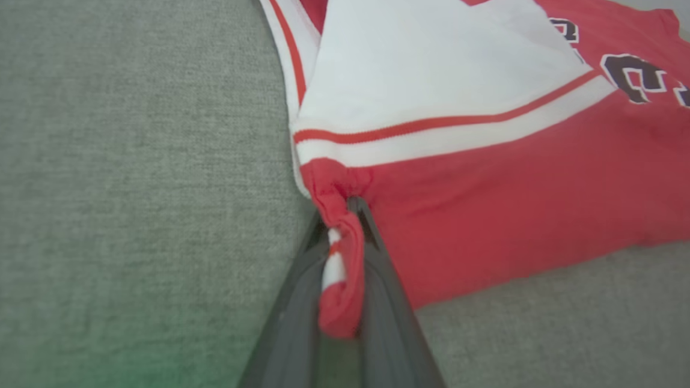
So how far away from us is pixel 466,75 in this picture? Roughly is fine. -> 13 cm
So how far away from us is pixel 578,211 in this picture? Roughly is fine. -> 11 cm
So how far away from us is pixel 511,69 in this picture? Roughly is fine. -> 14 cm
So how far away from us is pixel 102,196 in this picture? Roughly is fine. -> 8 cm
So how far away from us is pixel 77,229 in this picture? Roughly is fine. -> 8 cm
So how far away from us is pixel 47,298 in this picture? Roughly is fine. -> 7 cm
